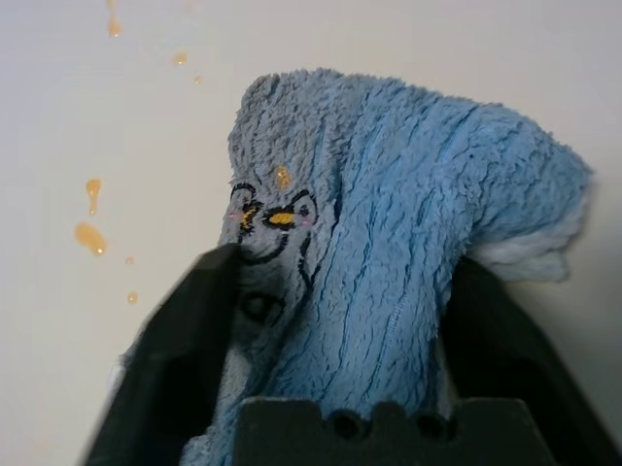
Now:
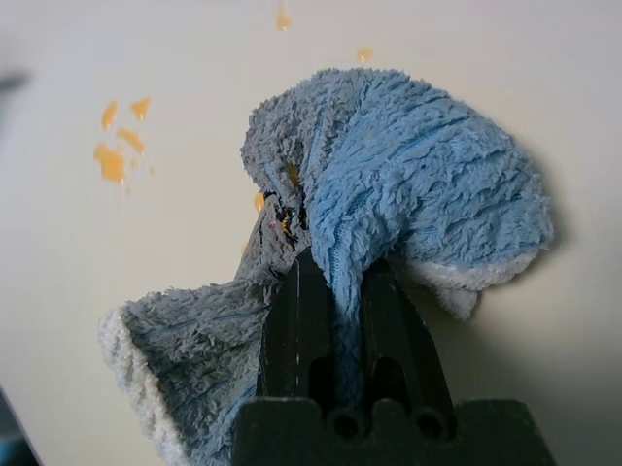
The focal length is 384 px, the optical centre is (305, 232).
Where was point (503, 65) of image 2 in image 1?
[250, 38]
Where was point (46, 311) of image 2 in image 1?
out of view
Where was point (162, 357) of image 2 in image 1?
moved
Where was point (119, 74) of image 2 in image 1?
out of view
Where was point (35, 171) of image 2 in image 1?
out of view
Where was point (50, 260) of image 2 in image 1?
out of view
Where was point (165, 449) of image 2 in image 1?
out of view
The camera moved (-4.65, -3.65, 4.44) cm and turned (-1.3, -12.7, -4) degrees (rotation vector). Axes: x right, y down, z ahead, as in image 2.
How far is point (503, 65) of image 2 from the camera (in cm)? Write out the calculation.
Match in image 1: (250, 38)
Lens distortion: small
Without the rotation = (250, 38) rotated by (1.3, 12.7, 4) degrees = (349, 27)
Parallax in x = 349 - 503 = -154 px
Pixels from centre = 349 - 305 = 44 px
Depth = (focal length · move right - pixels from centre · move ahead) / parallax = (384 · (-4.65) - 44 · 4.44) / (-154) = (-1785.6 - 195.36) / (-154) = -1980.96 / (-154) = 12.9 cm
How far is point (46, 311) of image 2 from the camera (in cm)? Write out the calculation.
Match in image 1: out of view, so can't triangulate
Depth by eye ≈ 23.5 cm
